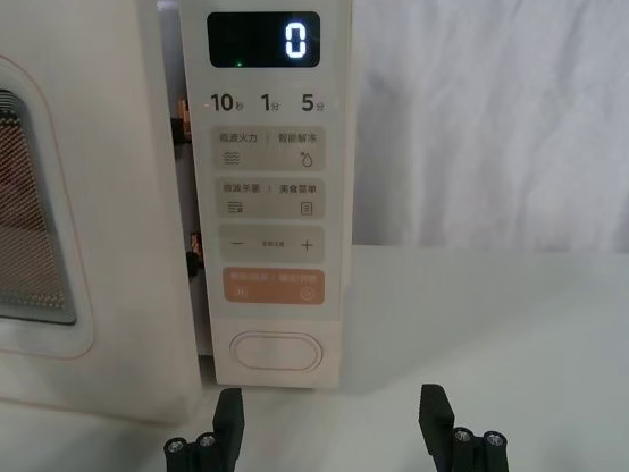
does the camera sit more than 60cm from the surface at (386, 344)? Nope
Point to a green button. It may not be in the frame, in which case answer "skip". skip
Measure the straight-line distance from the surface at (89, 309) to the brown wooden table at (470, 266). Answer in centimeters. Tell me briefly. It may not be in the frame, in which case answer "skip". skip
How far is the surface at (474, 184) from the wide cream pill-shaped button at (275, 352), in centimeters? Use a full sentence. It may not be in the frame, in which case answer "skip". The surface at (474, 184) and the wide cream pill-shaped button at (275, 352) are 41.3cm apart.
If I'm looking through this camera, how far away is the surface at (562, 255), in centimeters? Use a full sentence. Judging by eye, the surface at (562, 255) is 51.5cm from the camera.
